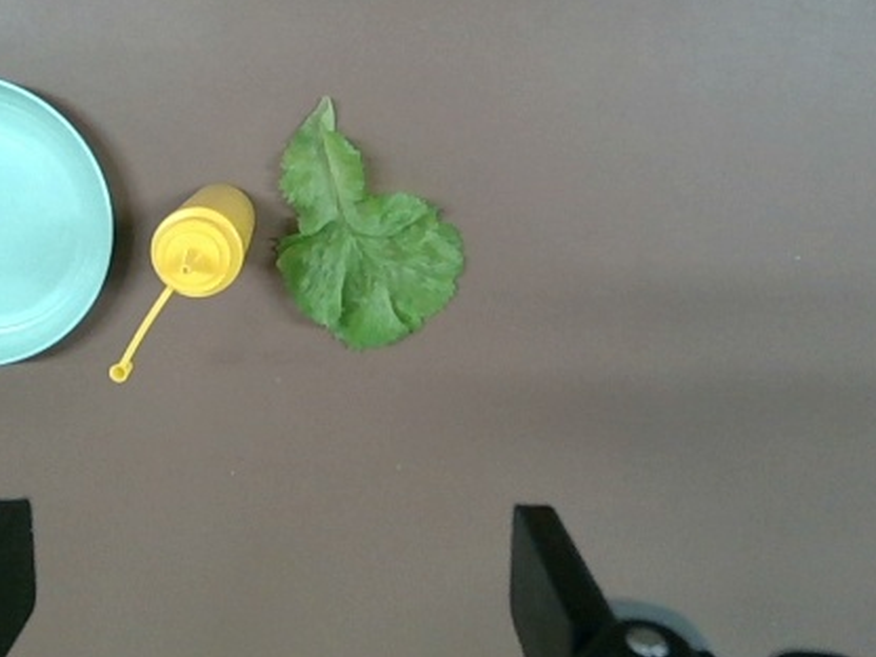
1. Would a sideways shift to the camera's right take the gripper toward or away from the leaf?
Toward
2. Someone meant to say 'the left one' of the yellow bottle at [198, 243] and the leaf, as the camera sees them, but said 'the right one' by mistake. Which did they intend, the yellow bottle at [198, 243] or the leaf?
The yellow bottle
